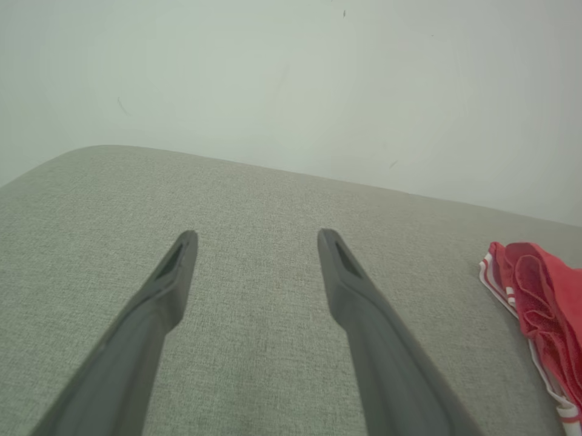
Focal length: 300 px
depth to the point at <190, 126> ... 59.3 centimeters
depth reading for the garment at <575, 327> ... 22.6 centimeters
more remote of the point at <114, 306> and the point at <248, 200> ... the point at <248, 200>
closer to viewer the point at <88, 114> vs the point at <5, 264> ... the point at <5, 264>
